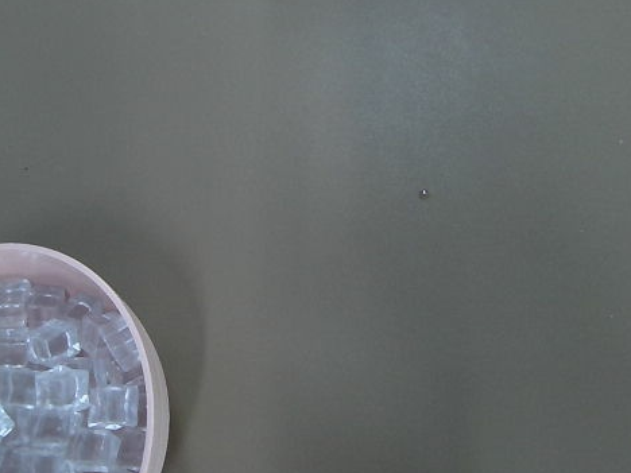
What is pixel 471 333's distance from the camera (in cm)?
38.7

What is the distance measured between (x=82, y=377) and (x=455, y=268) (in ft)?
0.77

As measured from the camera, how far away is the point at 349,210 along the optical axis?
421 millimetres

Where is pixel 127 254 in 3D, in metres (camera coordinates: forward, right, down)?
(0.440, -0.135, 0.013)

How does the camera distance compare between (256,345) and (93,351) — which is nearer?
(93,351)

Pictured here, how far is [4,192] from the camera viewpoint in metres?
0.47

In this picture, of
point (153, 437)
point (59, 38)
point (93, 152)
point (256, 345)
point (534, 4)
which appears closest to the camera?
point (153, 437)

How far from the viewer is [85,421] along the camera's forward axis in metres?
0.35

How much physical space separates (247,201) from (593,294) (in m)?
0.23

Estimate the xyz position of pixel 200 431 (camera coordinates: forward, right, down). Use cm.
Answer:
(39.8, -7.4, 12.5)

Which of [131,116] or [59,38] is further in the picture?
[59,38]

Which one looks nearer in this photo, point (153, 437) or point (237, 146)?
point (153, 437)

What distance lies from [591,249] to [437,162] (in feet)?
0.35

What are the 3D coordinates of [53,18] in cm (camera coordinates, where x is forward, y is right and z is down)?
(51.0, -22.1, -18.4)

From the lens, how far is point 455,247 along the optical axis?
1.319ft

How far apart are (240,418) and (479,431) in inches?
5.68

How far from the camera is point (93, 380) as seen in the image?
356 mm

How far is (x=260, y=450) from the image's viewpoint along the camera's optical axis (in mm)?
389

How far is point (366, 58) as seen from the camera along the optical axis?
0.45m

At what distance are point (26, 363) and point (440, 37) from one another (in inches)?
13.73

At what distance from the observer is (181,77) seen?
472 millimetres

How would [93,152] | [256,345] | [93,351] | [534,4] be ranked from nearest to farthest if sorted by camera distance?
[93,351] → [256,345] → [534,4] → [93,152]

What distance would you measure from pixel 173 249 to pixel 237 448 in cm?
14.0
